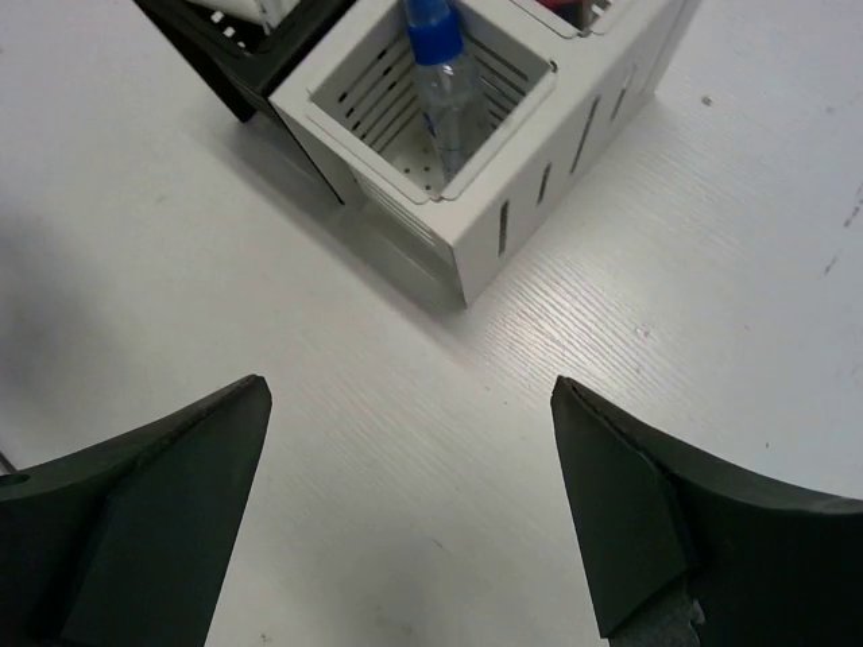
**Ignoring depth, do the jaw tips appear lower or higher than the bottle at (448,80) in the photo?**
lower

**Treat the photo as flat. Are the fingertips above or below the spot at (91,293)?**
below

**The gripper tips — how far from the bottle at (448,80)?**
16.6 cm

